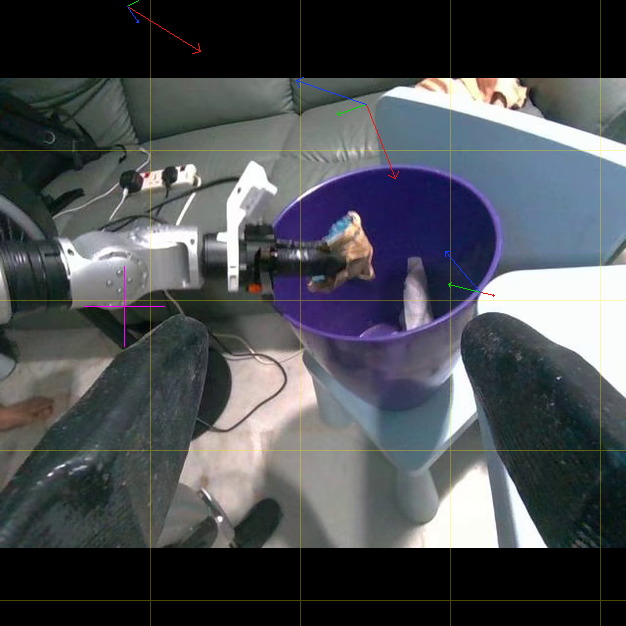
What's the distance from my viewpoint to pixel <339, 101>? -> About 41.2 inches.
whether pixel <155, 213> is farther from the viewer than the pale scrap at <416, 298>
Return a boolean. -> True
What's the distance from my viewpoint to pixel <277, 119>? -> About 42.9 inches.
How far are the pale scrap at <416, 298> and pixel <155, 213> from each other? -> About 25.0 inches.
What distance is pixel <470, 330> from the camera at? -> About 3.8 inches.
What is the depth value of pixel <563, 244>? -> About 18.2 inches.
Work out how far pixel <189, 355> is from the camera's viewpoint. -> About 3.5 inches.
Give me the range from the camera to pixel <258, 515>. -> About 32.4 inches.
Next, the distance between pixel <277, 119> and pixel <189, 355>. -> About 44.6 inches.
